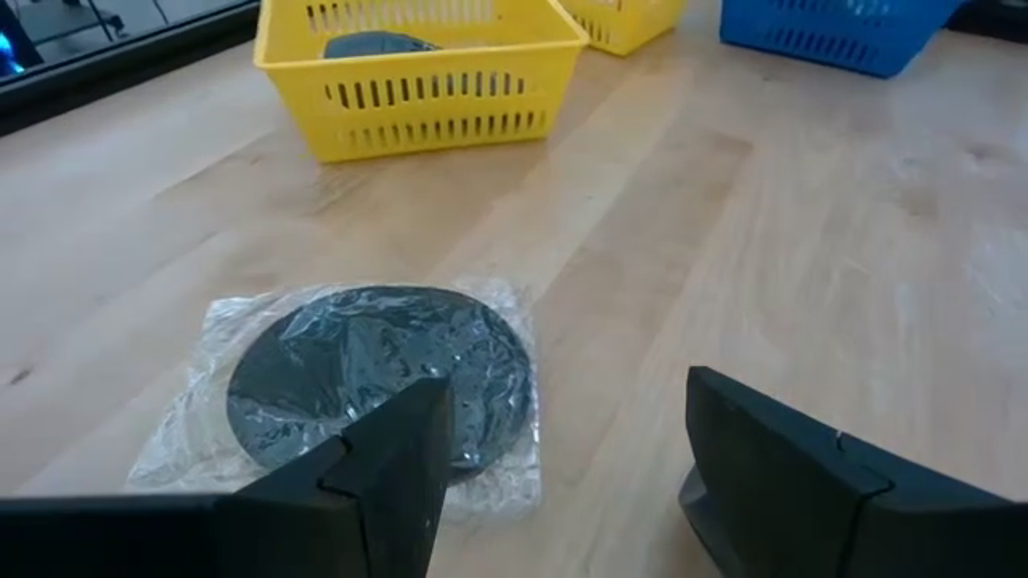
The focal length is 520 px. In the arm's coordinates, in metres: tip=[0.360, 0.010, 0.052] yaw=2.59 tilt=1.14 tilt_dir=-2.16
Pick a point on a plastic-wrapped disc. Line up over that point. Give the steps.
Plastic-wrapped disc: pixel (373, 337)
Going straight down, the gripper lands at: (535, 510)
Offset right in the picture ≈ -0.058 m
Offset up in the picture ≈ 0.057 m
Picture right, in the arm's axes = (cos(yaw), sin(yaw)) = (cos(2.59), sin(2.59)) = (-0.852, 0.524)
Picture up, in the arm's axes = (-sin(yaw), cos(yaw)) = (-0.524, -0.852)
Move = offset right × picture right + offset up × picture up = -0.058 × (-0.852, 0.524) + 0.057 × (-0.524, -0.852) = (0.020, -0.079) m
Target = tip + move = (0.360, 0.010) + (0.020, -0.079) = (0.380, -0.069) m
Length of the move = √(0.020² + (-0.079)²) = 0.081 m
Lined up before the move (within 0.02 m)? 0.081 ≥ 0.02, so no
